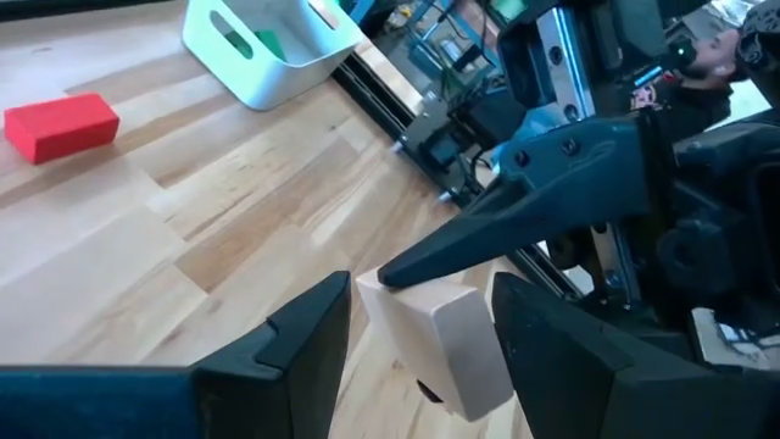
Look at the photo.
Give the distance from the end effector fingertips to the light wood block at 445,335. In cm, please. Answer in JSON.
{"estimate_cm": 2}

